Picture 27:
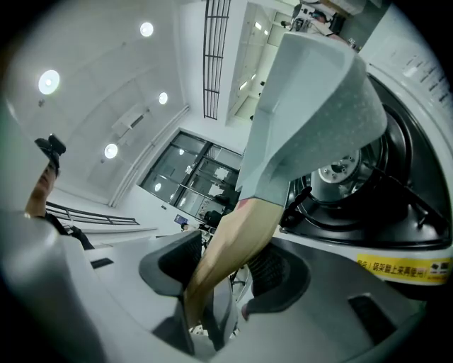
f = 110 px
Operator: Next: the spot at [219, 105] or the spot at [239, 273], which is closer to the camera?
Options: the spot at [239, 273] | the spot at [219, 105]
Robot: the spot at [239, 273]
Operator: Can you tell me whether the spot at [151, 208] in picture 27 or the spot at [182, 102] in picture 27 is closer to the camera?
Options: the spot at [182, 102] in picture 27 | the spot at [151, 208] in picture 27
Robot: the spot at [151, 208] in picture 27
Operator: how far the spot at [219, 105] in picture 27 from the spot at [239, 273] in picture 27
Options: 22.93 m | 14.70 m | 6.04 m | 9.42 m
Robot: 6.04 m
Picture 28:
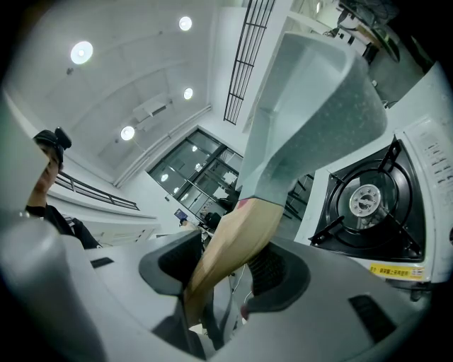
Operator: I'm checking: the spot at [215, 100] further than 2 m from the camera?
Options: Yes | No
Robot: Yes
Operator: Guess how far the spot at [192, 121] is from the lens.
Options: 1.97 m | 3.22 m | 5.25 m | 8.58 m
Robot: 5.25 m
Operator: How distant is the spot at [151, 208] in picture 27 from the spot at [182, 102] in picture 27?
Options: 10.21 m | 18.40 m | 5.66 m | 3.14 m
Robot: 5.66 m
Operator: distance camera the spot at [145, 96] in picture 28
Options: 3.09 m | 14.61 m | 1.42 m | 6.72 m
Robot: 3.09 m
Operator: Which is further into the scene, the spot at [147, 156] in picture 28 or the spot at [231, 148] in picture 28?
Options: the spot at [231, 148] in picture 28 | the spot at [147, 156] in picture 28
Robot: the spot at [231, 148] in picture 28
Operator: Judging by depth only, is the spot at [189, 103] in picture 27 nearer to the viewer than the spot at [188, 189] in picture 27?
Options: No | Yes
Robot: No
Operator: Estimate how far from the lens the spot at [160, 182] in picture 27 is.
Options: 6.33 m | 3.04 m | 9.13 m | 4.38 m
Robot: 4.38 m
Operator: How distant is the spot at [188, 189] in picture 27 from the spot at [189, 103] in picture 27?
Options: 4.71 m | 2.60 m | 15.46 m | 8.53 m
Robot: 4.71 m
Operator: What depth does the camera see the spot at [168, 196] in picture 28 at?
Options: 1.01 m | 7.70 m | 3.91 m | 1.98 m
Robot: 3.91 m
